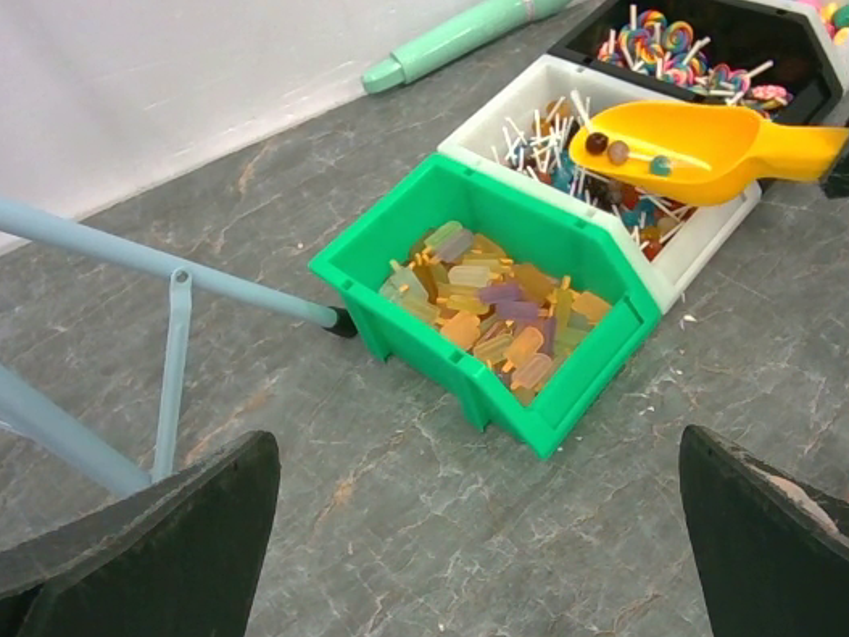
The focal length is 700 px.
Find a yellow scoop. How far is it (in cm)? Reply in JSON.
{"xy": [722, 145], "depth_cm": 39.2}
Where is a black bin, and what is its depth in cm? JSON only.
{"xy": [761, 33], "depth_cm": 51.0}
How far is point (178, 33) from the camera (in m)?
0.573
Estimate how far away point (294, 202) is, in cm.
58.2
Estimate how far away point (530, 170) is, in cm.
49.3
